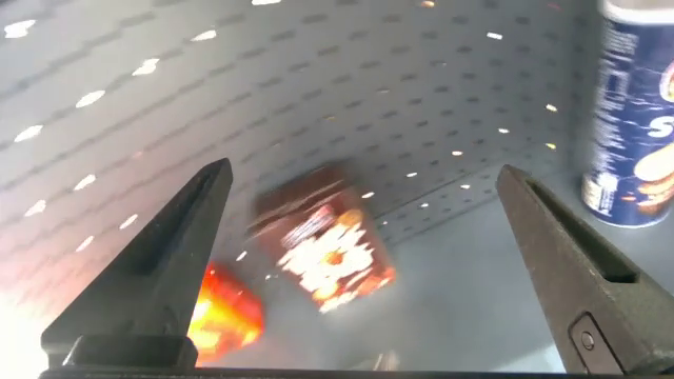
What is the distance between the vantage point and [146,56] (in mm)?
223

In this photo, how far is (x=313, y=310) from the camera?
0.39 m

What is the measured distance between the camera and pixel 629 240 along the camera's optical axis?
0.31 m

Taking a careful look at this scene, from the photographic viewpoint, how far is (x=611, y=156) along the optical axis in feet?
0.91

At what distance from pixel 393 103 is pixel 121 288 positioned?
0.26 metres

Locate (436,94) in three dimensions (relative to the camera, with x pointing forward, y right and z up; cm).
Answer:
(29.7, 8.6, 8.5)

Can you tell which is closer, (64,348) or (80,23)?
(64,348)

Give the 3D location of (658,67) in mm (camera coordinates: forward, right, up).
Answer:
(212, 200, 77)

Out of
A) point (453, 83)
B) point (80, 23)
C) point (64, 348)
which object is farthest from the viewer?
point (453, 83)

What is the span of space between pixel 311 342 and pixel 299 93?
0.838ft

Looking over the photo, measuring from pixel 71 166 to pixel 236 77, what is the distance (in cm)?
14.6

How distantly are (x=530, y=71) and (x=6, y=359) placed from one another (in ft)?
2.06

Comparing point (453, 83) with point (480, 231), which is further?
point (480, 231)

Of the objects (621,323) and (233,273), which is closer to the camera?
(621,323)

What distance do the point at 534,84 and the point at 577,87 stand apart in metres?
0.05

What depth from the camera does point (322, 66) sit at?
0.847 ft

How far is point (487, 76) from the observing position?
297mm

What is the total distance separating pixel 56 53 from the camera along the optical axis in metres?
0.21

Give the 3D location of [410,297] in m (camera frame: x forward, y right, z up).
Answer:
(0.356, 0.075, -0.110)

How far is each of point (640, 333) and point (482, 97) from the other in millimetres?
281

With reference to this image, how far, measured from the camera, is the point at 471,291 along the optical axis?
0.34m

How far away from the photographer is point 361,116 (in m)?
0.29

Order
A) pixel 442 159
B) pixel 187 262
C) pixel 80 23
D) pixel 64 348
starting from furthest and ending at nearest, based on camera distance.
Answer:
1. pixel 442 159
2. pixel 80 23
3. pixel 187 262
4. pixel 64 348
